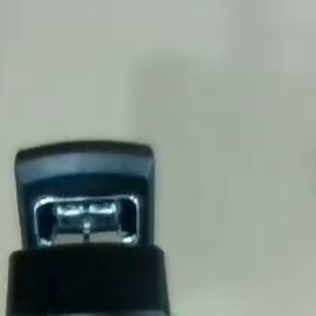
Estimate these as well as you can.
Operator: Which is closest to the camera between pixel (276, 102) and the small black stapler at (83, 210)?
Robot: the small black stapler at (83, 210)
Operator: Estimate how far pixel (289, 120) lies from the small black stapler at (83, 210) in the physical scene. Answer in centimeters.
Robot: approximately 20.8 centimeters
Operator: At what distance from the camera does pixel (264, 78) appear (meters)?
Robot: approximately 0.306 meters
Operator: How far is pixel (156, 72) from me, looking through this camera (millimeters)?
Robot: approximately 302 millimeters
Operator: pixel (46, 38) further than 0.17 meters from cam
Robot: yes
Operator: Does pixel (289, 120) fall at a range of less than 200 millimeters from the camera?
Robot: no
